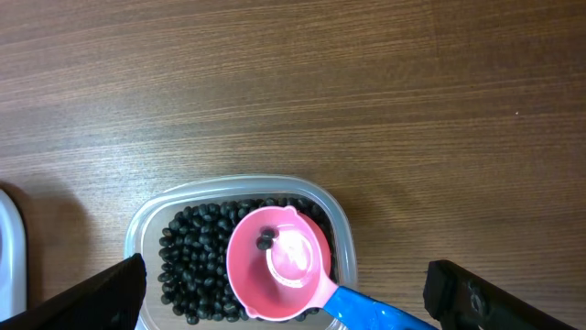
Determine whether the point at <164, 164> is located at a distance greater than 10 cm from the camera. Yes
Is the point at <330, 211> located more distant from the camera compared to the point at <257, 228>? No
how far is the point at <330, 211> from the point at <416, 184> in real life 10.0 cm
